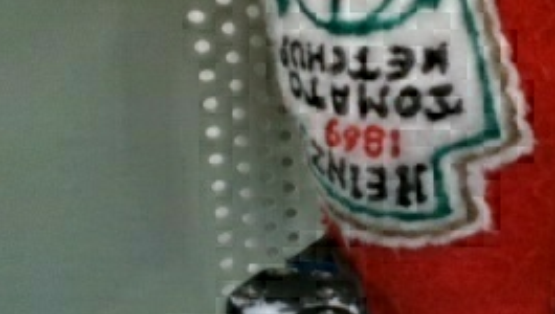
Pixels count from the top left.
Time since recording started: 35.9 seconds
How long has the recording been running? 35.9 seconds
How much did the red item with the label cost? The photo can't tell me that.
How much distance separates the camera from the ketchup located at (x=514, y=155)? Use m. Answer in a sentence. In this image, the depth of the ketchup located at (x=514, y=155) is roughly 0.119m.
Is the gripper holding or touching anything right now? I can't tell for sure, because it isn't clear whether the dark, shiny part at the bottom is the gripper or whether it touches the red item.
depth of the spot at (x=407, y=310)
Use m. Answer in a sentence. From the look of it, the spot at (x=407, y=310) is 0.136m from the camera.
What distance is the spot at (x=539, y=135) from the camera at? Use m. Answer in a sentence. The spot at (x=539, y=135) is at a depth of 0.117m.
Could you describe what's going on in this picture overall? A red item with a fuzzy, upside-down Heinz Tomato Ketchup label fills the right side of a close-up view. Behind it is a plain grey-green surface with rows of pale dots or holes. A dark, shiny object pokes in at the bottom edge.
